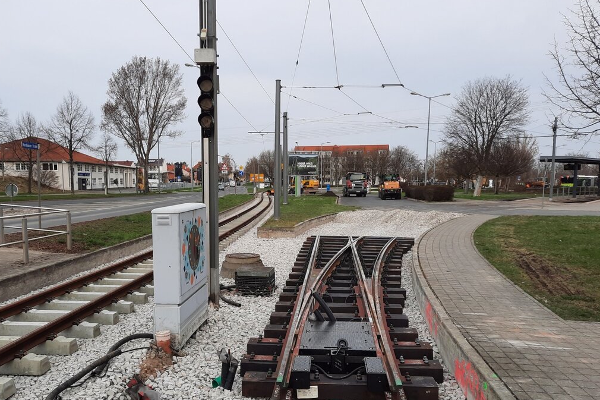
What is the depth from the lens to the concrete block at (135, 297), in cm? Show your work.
Edges: (125, 298), (148, 298)
True size parallel to the image plane: about 38.7 cm
Size in the image = 148 - 125 = 23 px
Focal length: about 470 px
Distance = focal length * true size / size in the image = 470 * 38.7 / 23 = 790.8 cm
